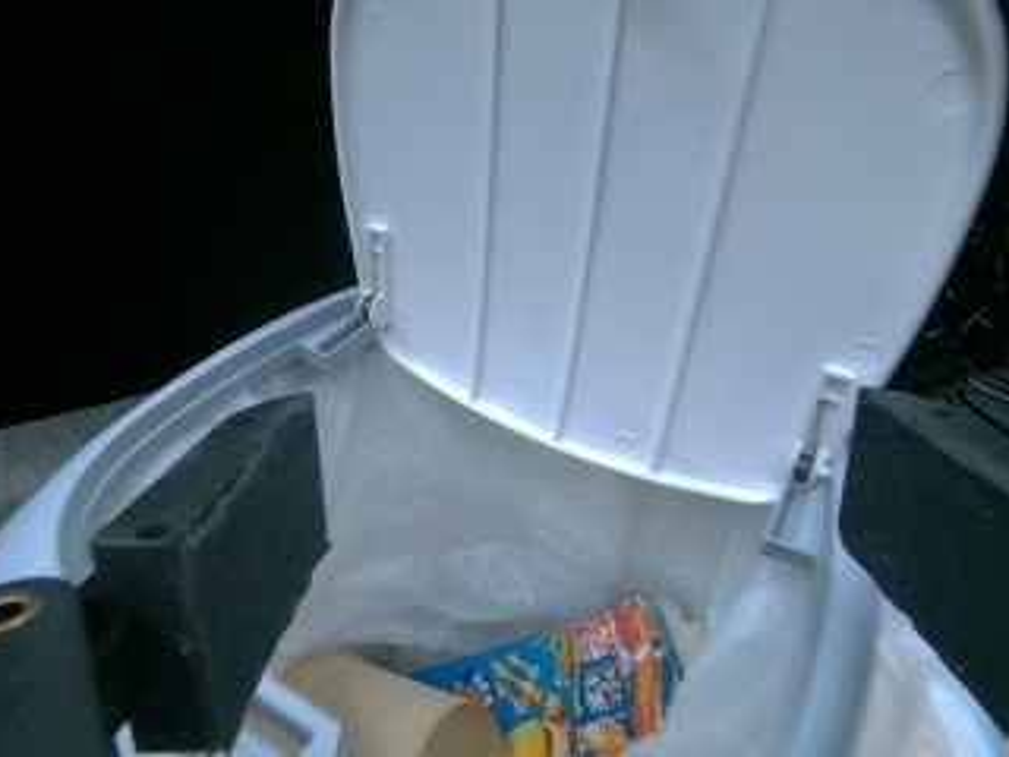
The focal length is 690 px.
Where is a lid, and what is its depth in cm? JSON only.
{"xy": [663, 181], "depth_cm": 17.2}
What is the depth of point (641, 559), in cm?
27.5
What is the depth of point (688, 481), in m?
0.20
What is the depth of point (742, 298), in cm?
17.4
